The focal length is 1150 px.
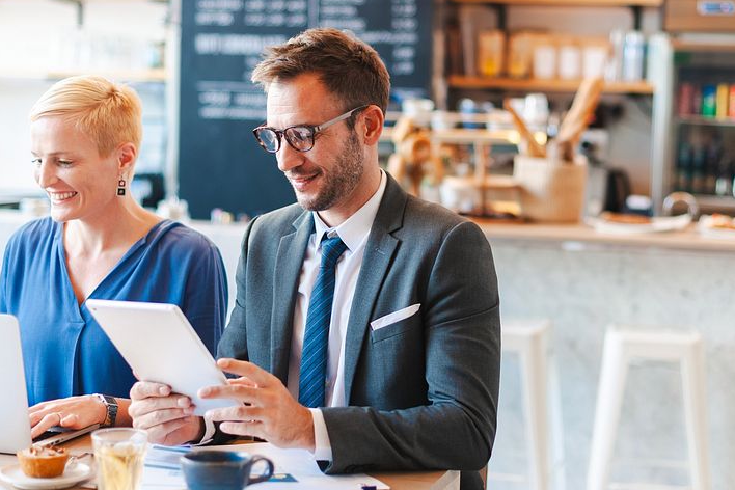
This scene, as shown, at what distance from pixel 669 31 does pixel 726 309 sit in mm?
2671

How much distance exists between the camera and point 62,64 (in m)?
7.12

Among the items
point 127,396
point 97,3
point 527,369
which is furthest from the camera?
point 97,3

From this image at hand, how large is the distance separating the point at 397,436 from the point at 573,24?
5574 mm

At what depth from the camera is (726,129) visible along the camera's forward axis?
6203 millimetres

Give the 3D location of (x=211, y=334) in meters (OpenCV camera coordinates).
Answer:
(-0.30, 0.17, 2.26)

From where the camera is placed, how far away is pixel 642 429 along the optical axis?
13.1 feet

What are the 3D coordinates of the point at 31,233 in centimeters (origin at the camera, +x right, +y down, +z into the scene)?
(-68, -2, 237)

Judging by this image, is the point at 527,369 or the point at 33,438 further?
the point at 527,369

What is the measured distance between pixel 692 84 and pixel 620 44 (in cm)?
54

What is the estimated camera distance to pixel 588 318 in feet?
13.2

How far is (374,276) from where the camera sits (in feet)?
6.18

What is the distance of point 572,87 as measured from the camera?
21.4 feet

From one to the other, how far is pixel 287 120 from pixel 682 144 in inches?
186

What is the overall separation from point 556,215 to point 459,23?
9.75 ft

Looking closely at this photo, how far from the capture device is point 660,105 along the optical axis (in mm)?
6148

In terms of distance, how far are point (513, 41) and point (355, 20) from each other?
5.65ft

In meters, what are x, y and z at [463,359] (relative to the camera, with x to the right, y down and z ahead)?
(0.15, 0.18, 1.82)

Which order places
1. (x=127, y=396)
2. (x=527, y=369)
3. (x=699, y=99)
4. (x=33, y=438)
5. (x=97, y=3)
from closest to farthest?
(x=33, y=438) < (x=127, y=396) < (x=527, y=369) < (x=699, y=99) < (x=97, y=3)

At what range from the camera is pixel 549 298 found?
4059mm

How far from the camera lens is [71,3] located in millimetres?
7593

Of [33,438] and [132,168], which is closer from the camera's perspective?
[33,438]

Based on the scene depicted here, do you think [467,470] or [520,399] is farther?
[520,399]
